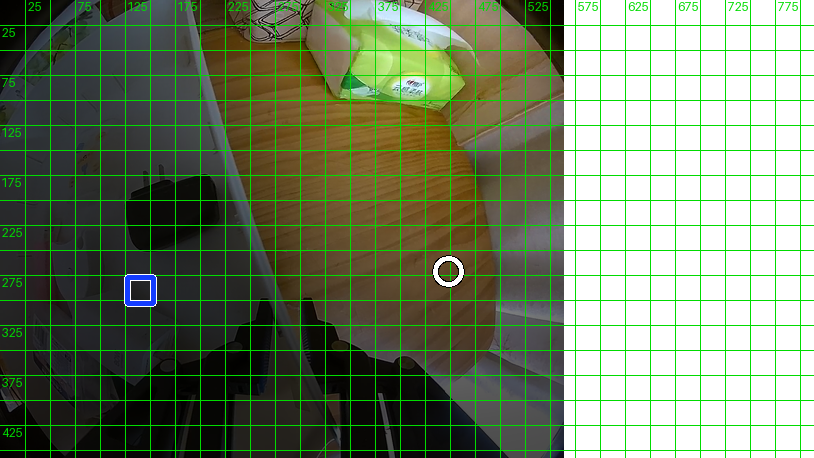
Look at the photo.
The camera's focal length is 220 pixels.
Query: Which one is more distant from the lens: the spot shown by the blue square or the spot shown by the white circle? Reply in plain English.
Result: In this photo, of the spot shown by the blue square and the spot shown by the white circle, the more distant one is the spot shown by the white circle.
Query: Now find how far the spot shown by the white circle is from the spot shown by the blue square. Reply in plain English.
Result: The straight-line distance between the spot shown by the blue square and the spot shown by the white circle is 262 mm.
